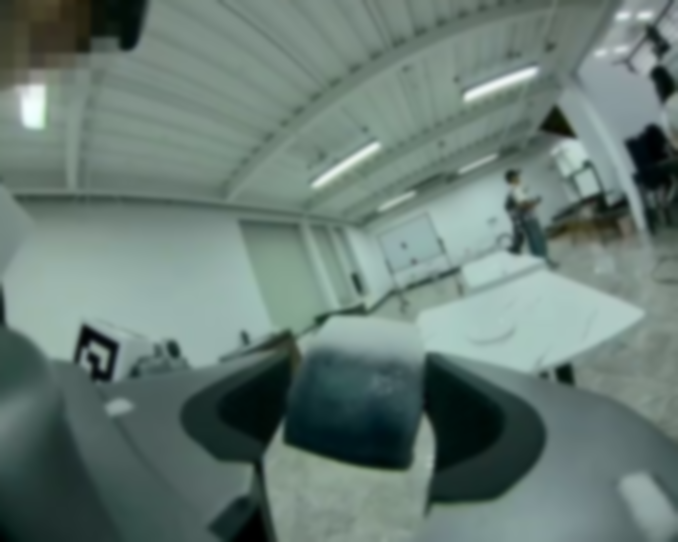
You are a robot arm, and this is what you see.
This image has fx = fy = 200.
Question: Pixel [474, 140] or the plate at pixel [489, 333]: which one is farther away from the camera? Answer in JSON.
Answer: {"value": "pixel [474, 140]"}

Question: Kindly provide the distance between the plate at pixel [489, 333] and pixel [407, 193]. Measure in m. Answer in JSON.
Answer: {"value_m": 4.69}

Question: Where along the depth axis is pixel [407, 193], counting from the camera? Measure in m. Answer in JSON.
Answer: {"value_m": 4.52}

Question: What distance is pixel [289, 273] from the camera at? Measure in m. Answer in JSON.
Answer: {"value_m": 3.72}

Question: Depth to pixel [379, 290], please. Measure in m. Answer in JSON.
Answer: {"value_m": 5.01}

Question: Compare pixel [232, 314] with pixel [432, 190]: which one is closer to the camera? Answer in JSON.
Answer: {"value": "pixel [232, 314]"}

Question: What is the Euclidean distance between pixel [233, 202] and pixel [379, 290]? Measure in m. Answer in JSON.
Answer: {"value_m": 3.78}

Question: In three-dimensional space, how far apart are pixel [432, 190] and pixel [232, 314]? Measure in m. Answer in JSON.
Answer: {"value_m": 4.94}

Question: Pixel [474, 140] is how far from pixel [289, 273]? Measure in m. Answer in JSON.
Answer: {"value_m": 5.04}

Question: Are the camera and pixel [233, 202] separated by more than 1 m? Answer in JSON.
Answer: {"value": true}

